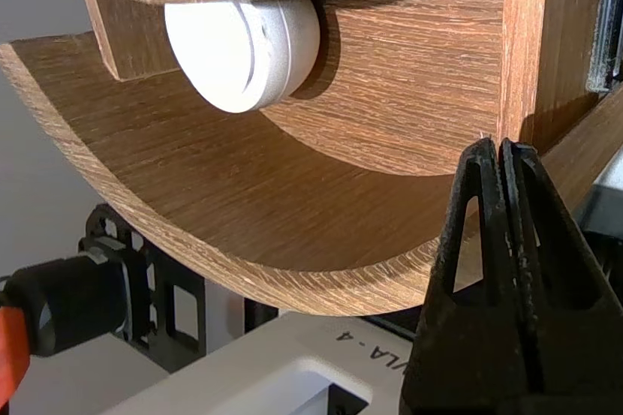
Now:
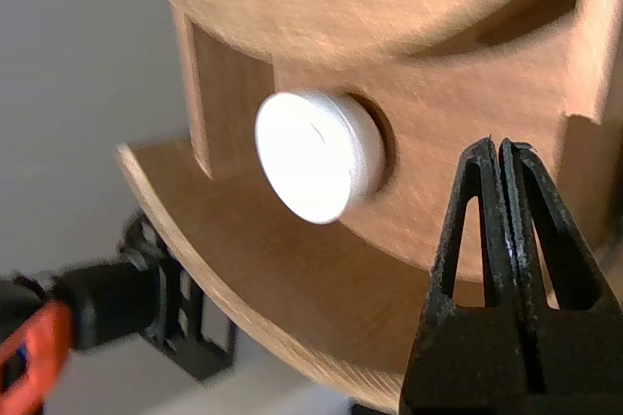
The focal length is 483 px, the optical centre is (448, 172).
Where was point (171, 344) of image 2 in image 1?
[145, 339]
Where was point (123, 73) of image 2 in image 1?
hidden
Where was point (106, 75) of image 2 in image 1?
hidden
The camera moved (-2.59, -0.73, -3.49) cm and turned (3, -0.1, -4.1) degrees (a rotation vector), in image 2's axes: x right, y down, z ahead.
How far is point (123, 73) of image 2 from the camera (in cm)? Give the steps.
Same point in image 1: hidden, so can't triangulate
Depth ≈ 74.6 cm
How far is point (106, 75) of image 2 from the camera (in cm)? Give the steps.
Same point in image 1: hidden, so can't triangulate
Depth ≈ 73.1 cm
